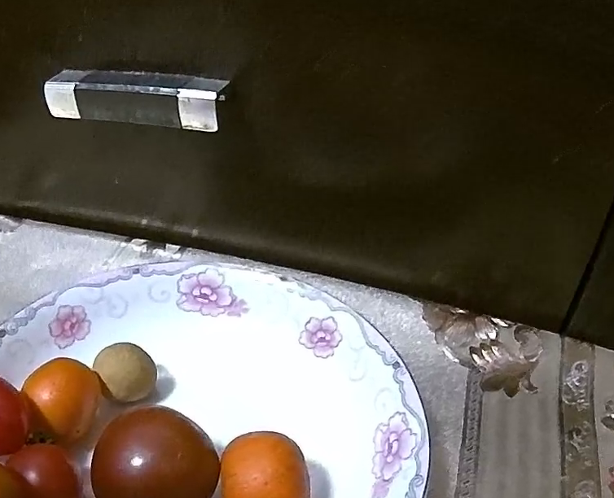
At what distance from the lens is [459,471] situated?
0.222 meters

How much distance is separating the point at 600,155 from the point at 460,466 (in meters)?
0.144

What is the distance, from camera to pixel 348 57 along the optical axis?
0.807 feet

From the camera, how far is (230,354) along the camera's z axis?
0.250 metres

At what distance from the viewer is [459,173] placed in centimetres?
26.1

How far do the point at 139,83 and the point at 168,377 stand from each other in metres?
0.132

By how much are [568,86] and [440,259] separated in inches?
4.09

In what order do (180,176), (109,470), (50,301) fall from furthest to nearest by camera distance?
(180,176) → (50,301) → (109,470)

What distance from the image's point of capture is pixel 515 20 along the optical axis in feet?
0.717

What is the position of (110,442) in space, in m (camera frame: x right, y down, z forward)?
(-0.061, 0.059, 0.174)

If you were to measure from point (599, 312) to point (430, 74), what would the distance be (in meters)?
0.141

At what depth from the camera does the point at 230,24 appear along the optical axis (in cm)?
24.9

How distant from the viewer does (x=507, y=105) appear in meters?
0.239

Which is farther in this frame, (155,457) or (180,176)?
(180,176)

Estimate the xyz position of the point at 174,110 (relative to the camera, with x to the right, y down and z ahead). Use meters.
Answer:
(-0.056, -0.063, 0.259)

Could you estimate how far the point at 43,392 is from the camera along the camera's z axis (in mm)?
197

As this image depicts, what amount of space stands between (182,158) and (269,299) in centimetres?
8.7

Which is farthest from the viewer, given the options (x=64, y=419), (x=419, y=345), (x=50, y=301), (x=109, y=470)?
(x=419, y=345)

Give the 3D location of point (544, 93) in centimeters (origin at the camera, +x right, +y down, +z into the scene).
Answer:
(9.8, -6.7, 23.1)

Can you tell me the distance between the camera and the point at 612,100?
223mm

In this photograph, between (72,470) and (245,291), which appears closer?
(72,470)

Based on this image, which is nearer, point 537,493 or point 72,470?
point 72,470

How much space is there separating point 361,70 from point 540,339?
0.497ft
